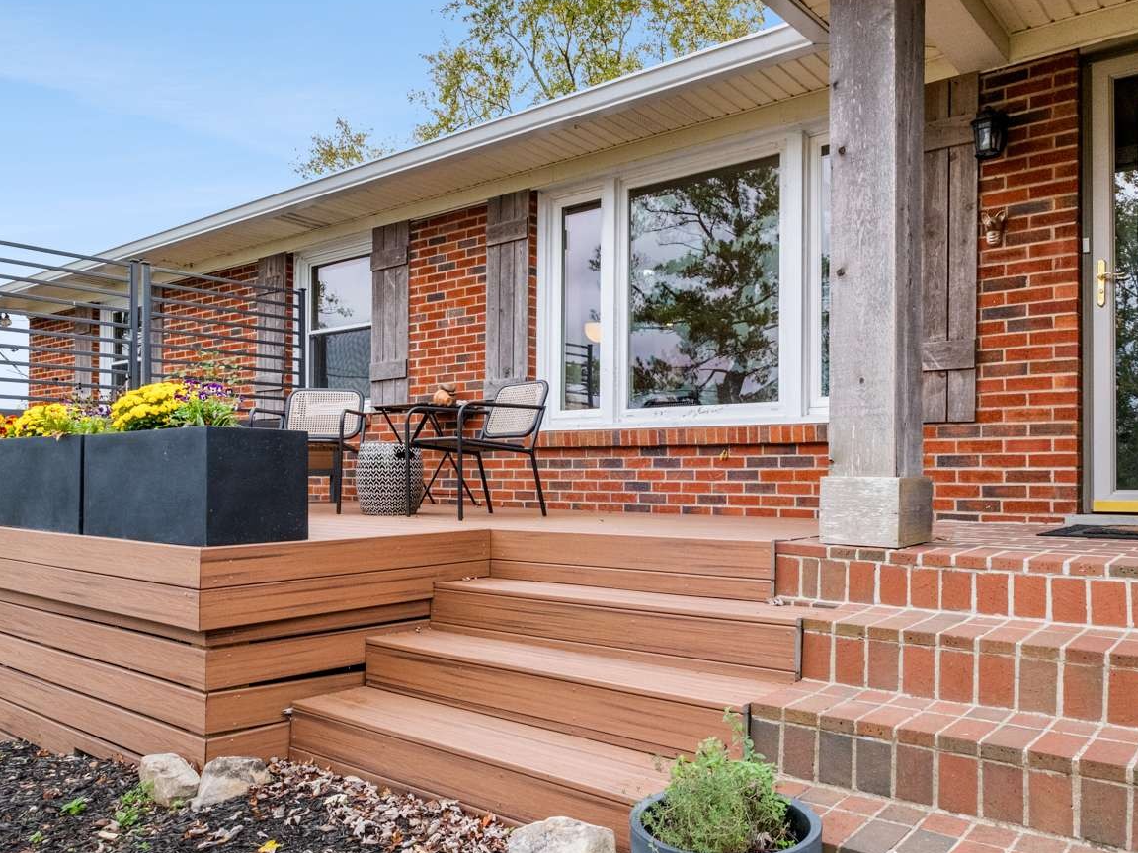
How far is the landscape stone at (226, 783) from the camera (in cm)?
260.2
